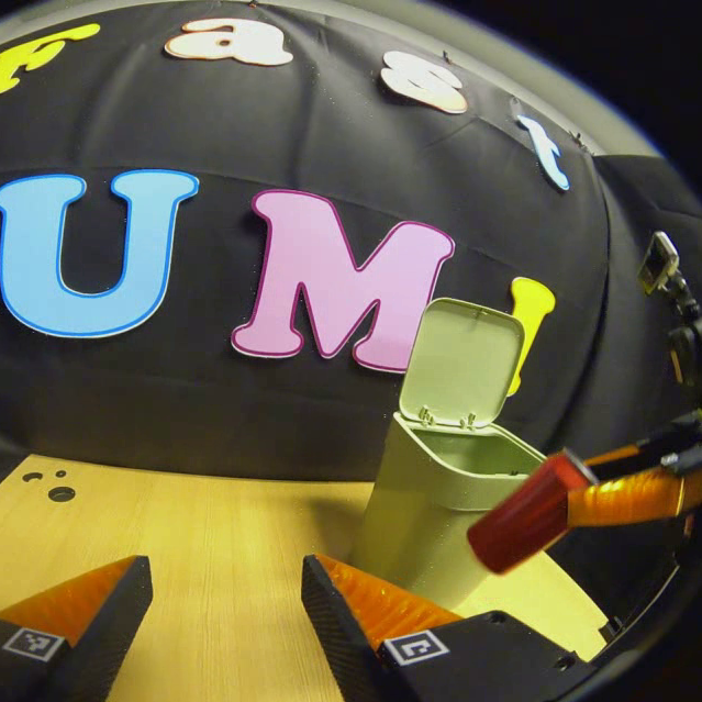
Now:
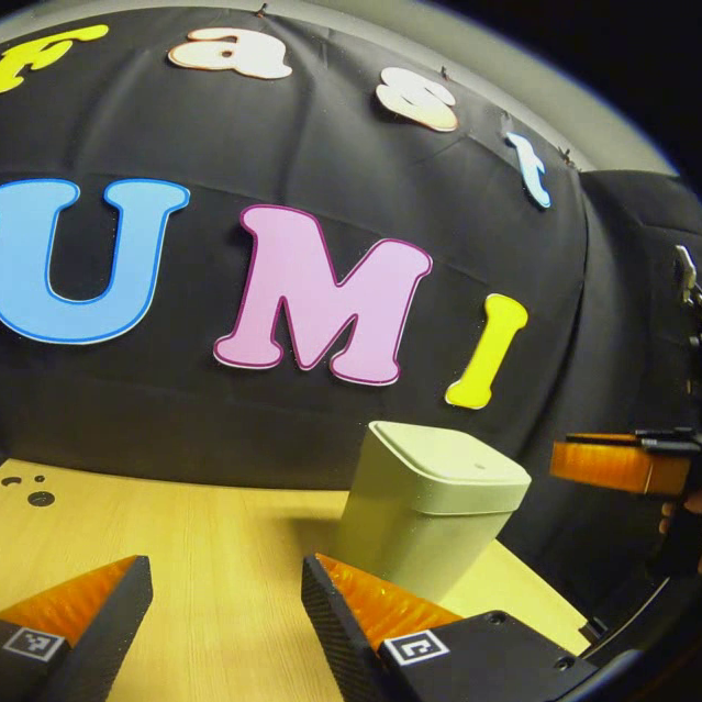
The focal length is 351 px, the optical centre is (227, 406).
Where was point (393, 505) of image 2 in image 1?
[418, 499]
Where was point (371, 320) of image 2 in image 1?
[394, 305]
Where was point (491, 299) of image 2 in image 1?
[517, 283]
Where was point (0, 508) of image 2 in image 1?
[20, 504]
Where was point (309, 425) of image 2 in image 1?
[332, 416]
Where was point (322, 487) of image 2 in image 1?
[348, 479]
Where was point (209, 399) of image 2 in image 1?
[229, 390]
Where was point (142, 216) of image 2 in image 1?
[151, 207]
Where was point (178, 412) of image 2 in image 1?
[198, 404]
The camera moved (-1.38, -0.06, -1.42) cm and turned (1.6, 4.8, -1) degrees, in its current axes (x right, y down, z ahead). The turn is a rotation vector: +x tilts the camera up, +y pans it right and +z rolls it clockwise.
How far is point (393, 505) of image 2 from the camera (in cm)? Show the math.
In image 1: (418, 499)
Lens distortion: too large to triangulate
Estimated depth ~ 33.9 cm
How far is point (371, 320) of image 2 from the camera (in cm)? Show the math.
In image 1: (394, 305)
Lens distortion: too large to triangulate
Estimated depth ~ 54.5 cm
